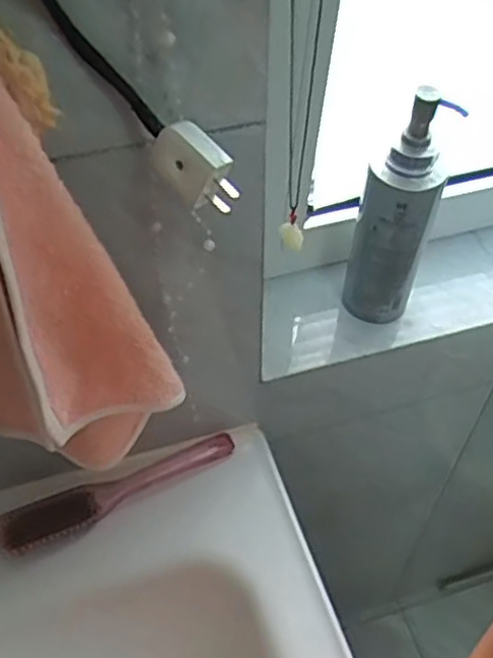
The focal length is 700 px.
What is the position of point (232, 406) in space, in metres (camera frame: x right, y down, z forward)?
(-0.013, 0.076, 0.679)

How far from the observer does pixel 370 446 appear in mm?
831

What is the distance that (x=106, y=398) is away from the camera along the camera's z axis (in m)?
0.491

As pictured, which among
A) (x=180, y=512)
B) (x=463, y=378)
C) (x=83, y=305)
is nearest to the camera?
(x=83, y=305)

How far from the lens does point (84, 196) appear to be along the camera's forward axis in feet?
1.465

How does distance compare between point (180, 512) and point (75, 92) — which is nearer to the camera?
point (75, 92)

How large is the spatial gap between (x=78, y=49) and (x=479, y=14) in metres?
0.290

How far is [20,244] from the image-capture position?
15.38 inches

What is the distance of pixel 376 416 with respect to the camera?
2.596 feet

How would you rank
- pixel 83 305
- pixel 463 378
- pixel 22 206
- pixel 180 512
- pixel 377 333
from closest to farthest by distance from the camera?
pixel 22 206 → pixel 83 305 → pixel 180 512 → pixel 377 333 → pixel 463 378

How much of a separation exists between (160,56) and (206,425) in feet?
1.289

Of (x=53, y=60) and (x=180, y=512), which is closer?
(x=53, y=60)

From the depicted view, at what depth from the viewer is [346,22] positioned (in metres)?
0.585

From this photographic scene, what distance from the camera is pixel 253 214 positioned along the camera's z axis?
0.499 m

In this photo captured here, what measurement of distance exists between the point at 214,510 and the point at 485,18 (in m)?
0.465

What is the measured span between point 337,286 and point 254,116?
356mm

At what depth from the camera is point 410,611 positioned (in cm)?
137.2

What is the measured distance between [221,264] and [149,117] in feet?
0.524

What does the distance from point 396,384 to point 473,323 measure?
0.104 meters

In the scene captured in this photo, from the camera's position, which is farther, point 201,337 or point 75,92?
point 201,337

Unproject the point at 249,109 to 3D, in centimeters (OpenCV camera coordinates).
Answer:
(0.2, -13.5, 43.4)

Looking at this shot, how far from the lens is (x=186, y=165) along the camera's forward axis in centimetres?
38.9

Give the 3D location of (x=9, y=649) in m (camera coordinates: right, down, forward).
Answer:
(-0.222, 0.300, 0.646)
